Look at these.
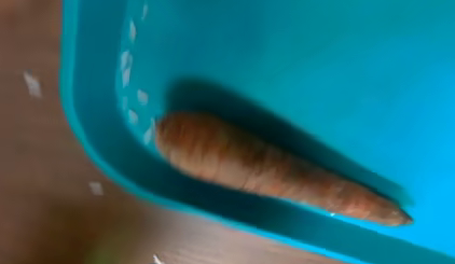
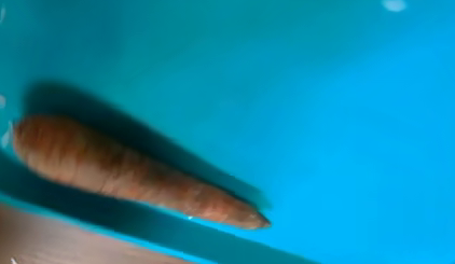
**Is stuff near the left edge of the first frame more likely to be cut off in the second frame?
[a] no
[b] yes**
b

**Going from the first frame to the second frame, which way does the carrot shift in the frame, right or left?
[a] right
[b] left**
b

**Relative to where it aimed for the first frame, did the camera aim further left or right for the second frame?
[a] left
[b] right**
b

